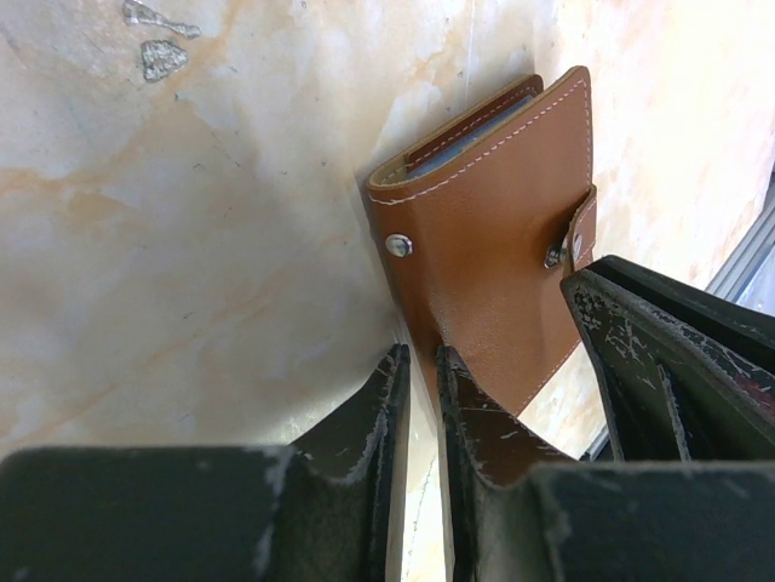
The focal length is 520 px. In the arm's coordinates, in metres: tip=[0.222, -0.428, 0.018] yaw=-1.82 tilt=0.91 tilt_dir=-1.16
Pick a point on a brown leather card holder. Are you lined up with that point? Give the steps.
Brown leather card holder: at (482, 197)
Where the gripper would land if lowered straight down: (421, 358)
Error right in the picture ~ 0.013 m
Error up in the picture ~ 0.046 m
Picture right, in the arm's axes = (cos(yaw), sin(yaw)) = (cos(-1.82), sin(-1.82)) = (-0.247, -0.969)
Picture up, in the arm's axes = (-sin(yaw), cos(yaw)) = (0.969, -0.247)
Move = error right * picture right + error up * picture up = 0.013 * (-0.247, -0.969) + 0.046 * (0.969, -0.247) = (0.041, -0.024) m
Target = tip + move = (0.222, -0.428) + (0.041, -0.024) = (0.263, -0.452) m
Distance to move = sqrt(0.041**2 + (-0.024)**2) = 0.048 m
Lined up (within 0.02 m)? 0.048 >= 0.02, so no
